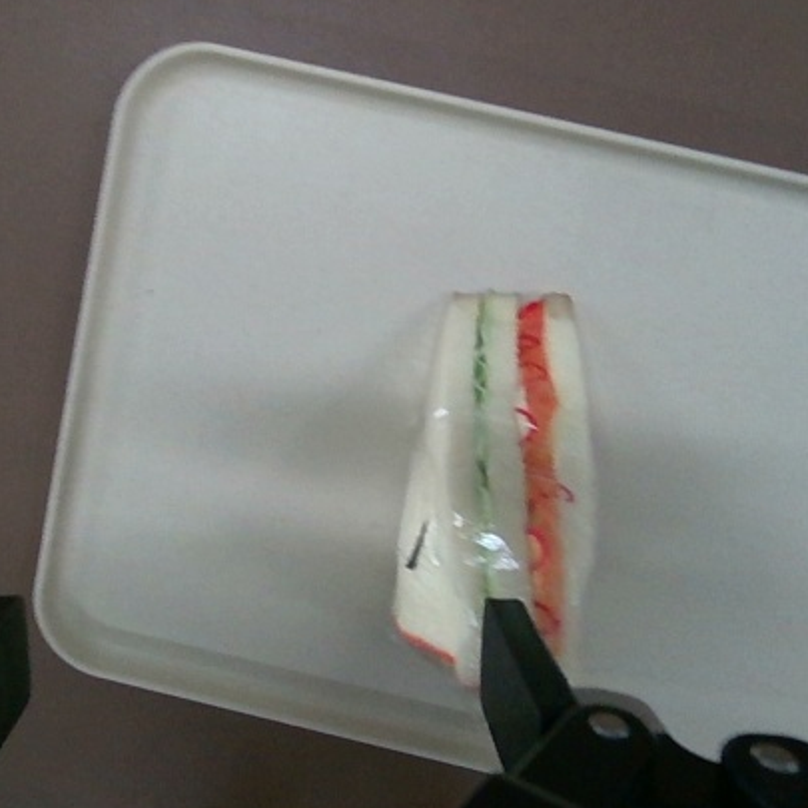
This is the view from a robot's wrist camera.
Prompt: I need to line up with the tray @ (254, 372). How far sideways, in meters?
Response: 0.013 to the left

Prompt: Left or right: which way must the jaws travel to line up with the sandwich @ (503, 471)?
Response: right

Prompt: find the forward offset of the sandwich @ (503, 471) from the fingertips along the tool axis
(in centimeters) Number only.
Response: 9.9

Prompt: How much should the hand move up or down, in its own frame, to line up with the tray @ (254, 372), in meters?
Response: 0.022 up

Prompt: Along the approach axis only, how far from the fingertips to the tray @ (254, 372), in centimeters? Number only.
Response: 15.8

